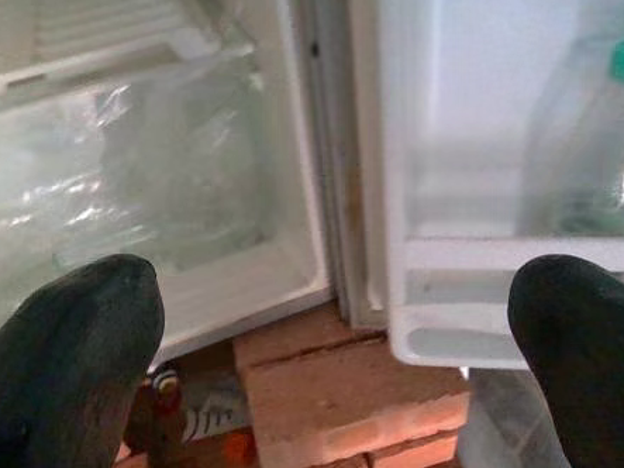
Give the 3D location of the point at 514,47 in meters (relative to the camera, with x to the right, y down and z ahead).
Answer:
(0.120, -0.111, 0.345)

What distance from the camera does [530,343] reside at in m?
0.10

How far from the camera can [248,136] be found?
53.7cm

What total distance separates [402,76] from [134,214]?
0.34 metres

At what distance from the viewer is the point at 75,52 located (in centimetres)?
42.9

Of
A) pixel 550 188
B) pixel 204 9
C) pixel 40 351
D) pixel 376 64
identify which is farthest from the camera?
pixel 204 9

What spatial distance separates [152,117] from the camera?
49.6 centimetres

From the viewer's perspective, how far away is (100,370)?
2.92 inches

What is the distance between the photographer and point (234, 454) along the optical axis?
0.67 m

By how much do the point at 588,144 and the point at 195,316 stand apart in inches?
14.40

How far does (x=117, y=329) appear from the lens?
0.08 metres

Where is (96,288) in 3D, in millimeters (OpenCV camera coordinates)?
(-29, 7, 78)

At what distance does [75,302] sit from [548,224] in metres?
0.39

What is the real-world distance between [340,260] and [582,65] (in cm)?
23.7

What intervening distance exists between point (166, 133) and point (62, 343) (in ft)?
1.53

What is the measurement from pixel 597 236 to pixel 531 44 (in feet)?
0.43

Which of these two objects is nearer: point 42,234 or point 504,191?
point 504,191

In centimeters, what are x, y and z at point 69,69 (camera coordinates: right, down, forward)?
(-18.5, -12.5, 43.6)

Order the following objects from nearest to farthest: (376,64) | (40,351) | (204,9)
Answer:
(40,351) < (376,64) < (204,9)

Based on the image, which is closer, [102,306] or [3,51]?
[102,306]

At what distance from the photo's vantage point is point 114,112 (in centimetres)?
48.2

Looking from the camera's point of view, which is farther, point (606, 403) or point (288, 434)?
point (288, 434)

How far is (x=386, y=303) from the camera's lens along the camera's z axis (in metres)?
0.40
